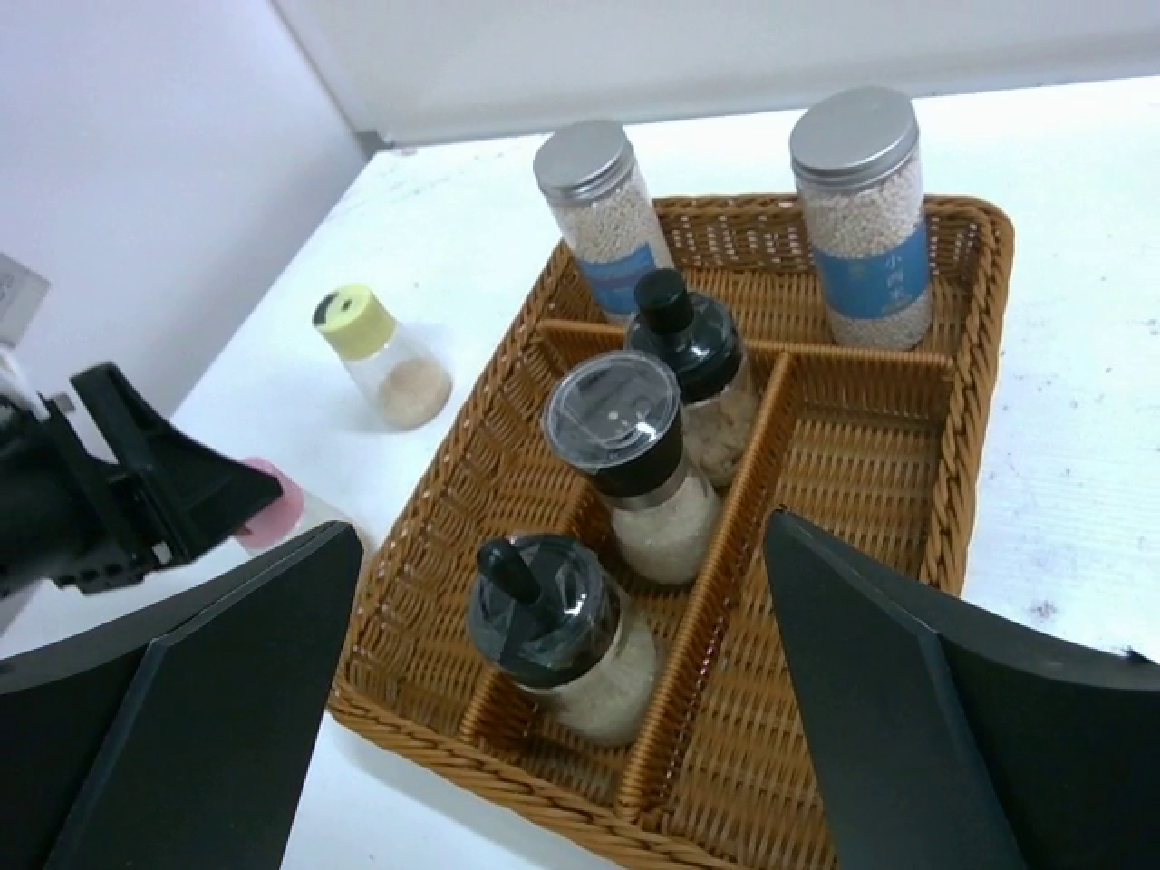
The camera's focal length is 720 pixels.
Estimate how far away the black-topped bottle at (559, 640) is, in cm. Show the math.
True size ≈ 5.7 cm
Edge pixels: (518, 685), (613, 584)
Size in the image = √((613 - 518)² + (685 - 584)²) = 139 px
Distance = focal length · true size / size in the image = 720 · 5.7 / 139 = 29.5 cm
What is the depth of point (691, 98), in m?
0.696
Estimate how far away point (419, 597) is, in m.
0.430
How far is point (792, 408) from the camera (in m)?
0.419
